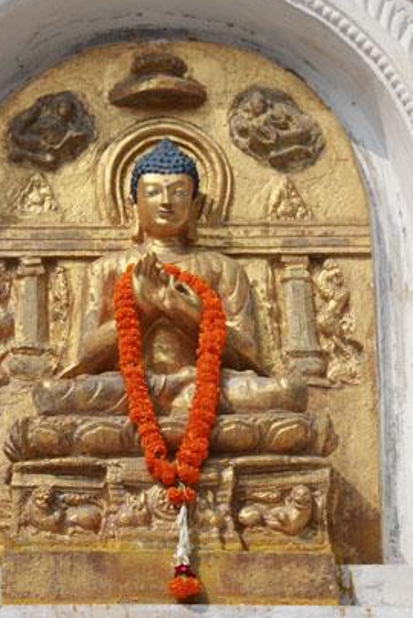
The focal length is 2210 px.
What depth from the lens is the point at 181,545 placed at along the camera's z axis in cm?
783

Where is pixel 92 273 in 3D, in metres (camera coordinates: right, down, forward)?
(-0.45, -0.14, 8.68)

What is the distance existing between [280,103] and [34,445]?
1.85 metres

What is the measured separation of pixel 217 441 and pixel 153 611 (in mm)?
690

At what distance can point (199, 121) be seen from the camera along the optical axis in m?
9.05

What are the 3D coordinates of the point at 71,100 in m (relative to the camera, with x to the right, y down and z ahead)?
(-0.55, -0.85, 9.01)

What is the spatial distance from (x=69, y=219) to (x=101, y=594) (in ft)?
5.52

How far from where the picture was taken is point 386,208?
881 centimetres

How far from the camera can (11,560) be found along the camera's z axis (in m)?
7.95

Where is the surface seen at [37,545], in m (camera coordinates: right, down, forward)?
(-0.61, 0.86, 8.02)

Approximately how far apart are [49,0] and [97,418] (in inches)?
69.2

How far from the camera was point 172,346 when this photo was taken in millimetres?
8491

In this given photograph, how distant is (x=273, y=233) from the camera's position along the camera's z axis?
884 centimetres

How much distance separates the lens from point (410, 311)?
8619 millimetres

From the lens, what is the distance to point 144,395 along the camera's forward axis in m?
8.16

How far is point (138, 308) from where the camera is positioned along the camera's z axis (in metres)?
8.37

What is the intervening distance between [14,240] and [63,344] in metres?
0.47

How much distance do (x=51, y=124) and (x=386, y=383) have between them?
5.64 feet
